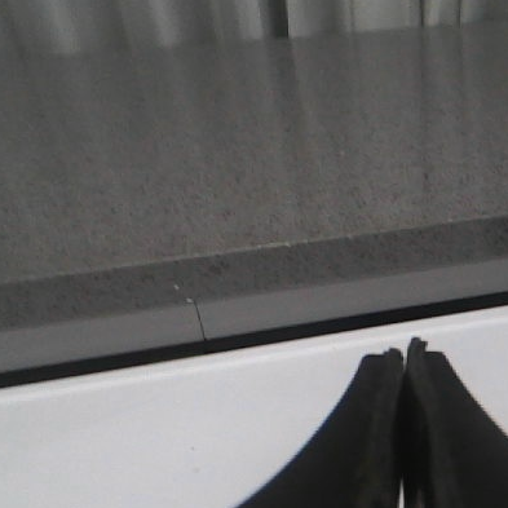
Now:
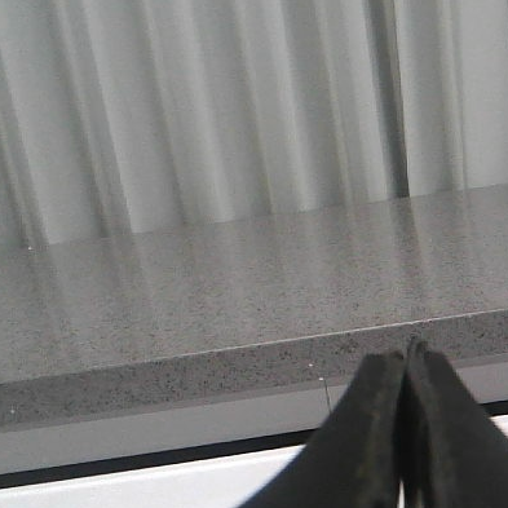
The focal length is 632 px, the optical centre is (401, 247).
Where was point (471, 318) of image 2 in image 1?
[351, 239]
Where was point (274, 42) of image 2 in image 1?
out of view
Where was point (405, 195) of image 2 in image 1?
[284, 35]
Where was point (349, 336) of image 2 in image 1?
[219, 258]
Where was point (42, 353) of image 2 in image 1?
out of view
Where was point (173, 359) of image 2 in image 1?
[12, 285]
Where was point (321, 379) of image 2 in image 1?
[189, 300]
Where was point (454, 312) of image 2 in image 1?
[334, 230]
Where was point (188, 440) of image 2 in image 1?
[41, 360]
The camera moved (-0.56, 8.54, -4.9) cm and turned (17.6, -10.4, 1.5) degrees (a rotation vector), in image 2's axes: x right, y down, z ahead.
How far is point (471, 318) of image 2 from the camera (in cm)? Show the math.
Same point in image 1: (351, 239)
Lens distortion: small
Corrected for the turn = (351, 239) rotated by (-17.6, 10.4, -1.5) degrees = (470, 439)
Shift in y = 439 − 318 = 121 px
Pixels from centre = 439 − 247 = 192 px
Depth = (focal length × move down − pixels from centre × move ahead) ÷ shift = (632 × 8.54 − 192 × (-4.9)) ÷ 121 = (5397.28 − (-940.8)) ÷ 121 = 6338.08 ÷ 121 = 52.4 cm
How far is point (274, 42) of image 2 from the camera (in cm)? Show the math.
Same point in image 1: out of view, so can't triangulate
Estimated depth ≈ 104.7 cm
